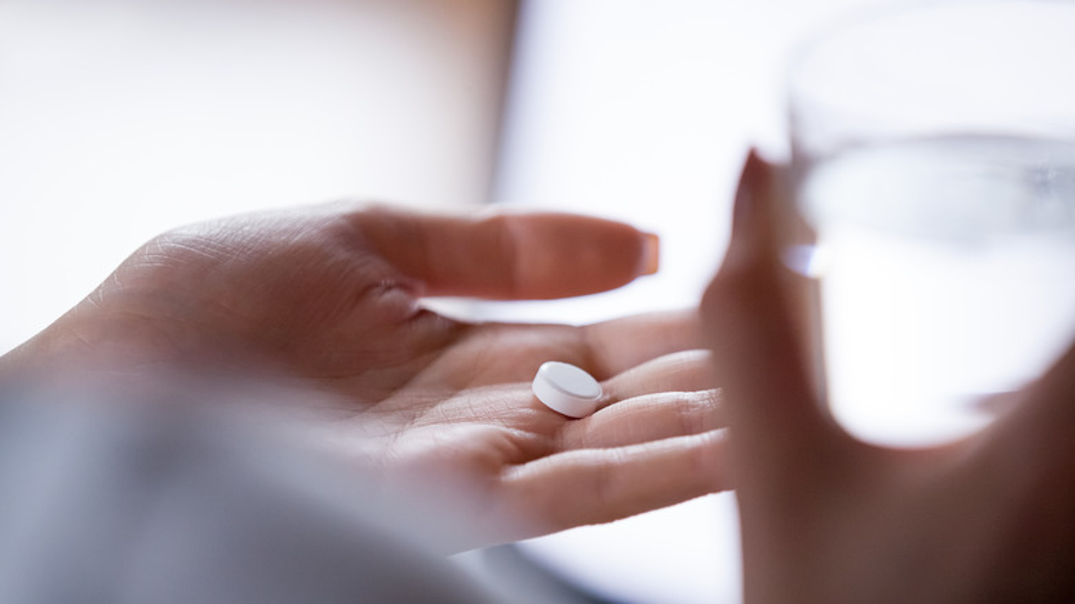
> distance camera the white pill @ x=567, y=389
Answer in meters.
About 0.260 m
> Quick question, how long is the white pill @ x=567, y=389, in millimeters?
About 12 mm
